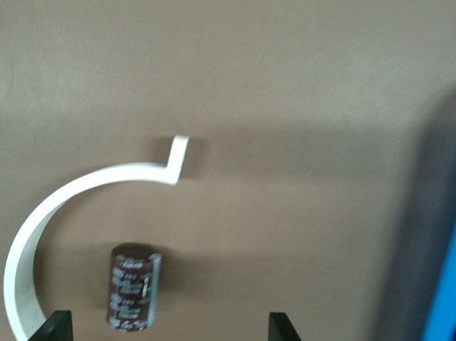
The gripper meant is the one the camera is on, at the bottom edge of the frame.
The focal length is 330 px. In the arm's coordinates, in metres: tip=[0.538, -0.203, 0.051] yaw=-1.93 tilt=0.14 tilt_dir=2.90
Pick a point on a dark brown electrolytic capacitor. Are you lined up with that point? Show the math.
Dark brown electrolytic capacitor: pixel (132, 287)
Where the gripper would land: (174, 278)
Gap right in the picture: about -0.022 m
Gap up in the picture: about 0.009 m, ignoring height (the point only appears below the landing spot because of the viewpoint)
Picture right, in the arm's axes = (cos(yaw), sin(yaw)) = (cos(-1.93), sin(-1.93)) = (-0.352, -0.936)
Picture up, in the arm's axes = (-sin(yaw), cos(yaw)) = (0.936, -0.352)
Move = gap right * picture right + gap up * picture up = -0.022 * (-0.352, -0.936) + 0.009 * (0.936, -0.352) = (0.016, 0.017) m
Target = tip + move = (0.538, -0.203) + (0.016, 0.017) = (0.554, -0.186) m
Distance to move = sqrt(0.016^2 + 0.017^2) = 0.023 m
Lined up (within 0.02 m)? 0.023 >= 0.02, so no
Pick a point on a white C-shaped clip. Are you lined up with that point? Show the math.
White C-shaped clip: pixel (29, 244)
Where the gripper would land: (174, 278)
Gap right in the picture: about -0.083 m
Gap up in the picture: about 0.033 m
Picture right, in the arm's axes = (cos(yaw), sin(yaw)) = (cos(-1.93), sin(-1.93)) = (-0.352, -0.936)
Picture up, in the arm's axes = (-sin(yaw), cos(yaw)) = (0.936, -0.352)
Move = gap right * picture right + gap up * picture up = -0.083 * (-0.352, -0.936) + 0.033 * (0.936, -0.352) = (0.060, 0.066) m
Target = tip + move = (0.538, -0.203) + (0.060, 0.066) = (0.598, -0.137) m
Distance to move = sqrt(0.060^2 + 0.066^2) = 0.089 m
Lined up (within 0.02 m)? 0.089 >= 0.02, so no
